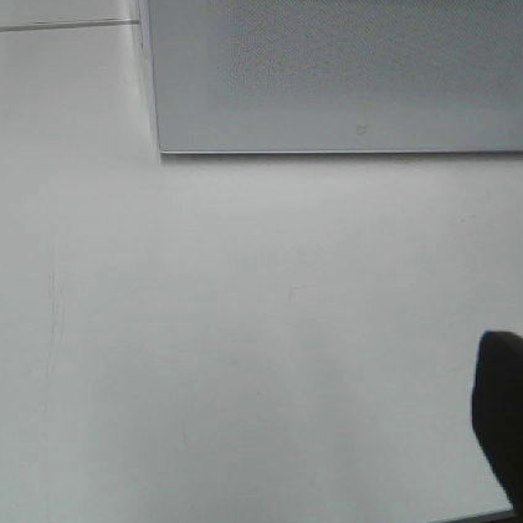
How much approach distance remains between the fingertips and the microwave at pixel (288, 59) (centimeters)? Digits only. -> 40.6
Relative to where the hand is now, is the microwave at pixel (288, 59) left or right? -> right
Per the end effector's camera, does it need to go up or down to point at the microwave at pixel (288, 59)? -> up
